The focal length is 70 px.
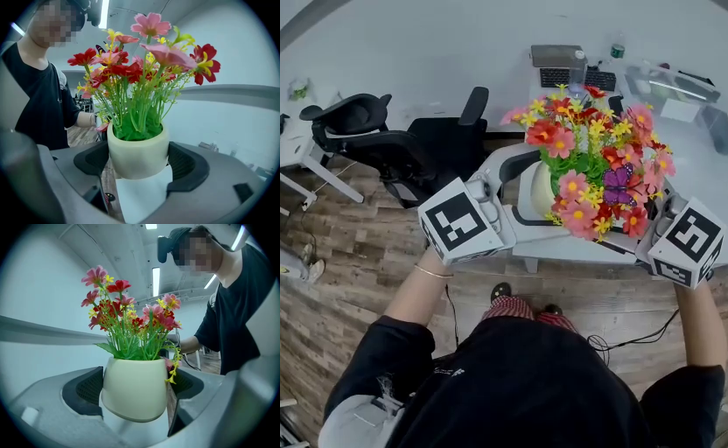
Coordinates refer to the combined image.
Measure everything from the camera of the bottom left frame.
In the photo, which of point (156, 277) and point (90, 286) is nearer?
point (90, 286)

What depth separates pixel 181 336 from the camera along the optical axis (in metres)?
3.100

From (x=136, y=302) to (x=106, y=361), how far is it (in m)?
2.599

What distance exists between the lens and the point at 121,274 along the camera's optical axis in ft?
5.283

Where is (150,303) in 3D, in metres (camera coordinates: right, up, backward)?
(0.682, 1.732, -3.499)

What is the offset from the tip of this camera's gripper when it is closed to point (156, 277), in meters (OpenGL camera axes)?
(0.509, 1.697, -1.429)

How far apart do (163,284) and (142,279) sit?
3.693 ft

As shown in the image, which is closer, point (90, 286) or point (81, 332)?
point (81, 332)

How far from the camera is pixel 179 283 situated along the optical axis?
2450mm

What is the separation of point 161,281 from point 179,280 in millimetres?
947

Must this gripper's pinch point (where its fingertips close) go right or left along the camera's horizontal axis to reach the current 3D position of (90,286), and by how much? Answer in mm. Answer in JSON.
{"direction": "left", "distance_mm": 1007}

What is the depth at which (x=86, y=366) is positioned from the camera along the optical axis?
79.1 cm

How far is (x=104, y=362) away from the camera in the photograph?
1183mm

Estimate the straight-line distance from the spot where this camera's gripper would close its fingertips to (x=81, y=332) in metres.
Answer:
1.023

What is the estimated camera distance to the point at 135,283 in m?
2.125

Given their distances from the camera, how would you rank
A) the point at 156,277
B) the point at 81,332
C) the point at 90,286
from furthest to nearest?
the point at 156,277
the point at 90,286
the point at 81,332

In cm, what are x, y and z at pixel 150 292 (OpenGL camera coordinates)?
(54.7, 192.3, -266.3)

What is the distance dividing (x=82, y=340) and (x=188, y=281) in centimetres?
472.9

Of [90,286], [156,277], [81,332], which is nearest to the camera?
[81,332]

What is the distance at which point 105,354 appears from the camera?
1.298 meters

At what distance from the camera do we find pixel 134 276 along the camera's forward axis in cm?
183.1

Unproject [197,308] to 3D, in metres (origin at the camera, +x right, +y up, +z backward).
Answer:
(3.422, 1.513, -2.969)

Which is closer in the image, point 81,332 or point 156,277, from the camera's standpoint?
point 81,332

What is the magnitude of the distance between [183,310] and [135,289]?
2.797m

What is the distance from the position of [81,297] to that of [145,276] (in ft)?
6.455

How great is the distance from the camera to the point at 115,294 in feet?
6.946
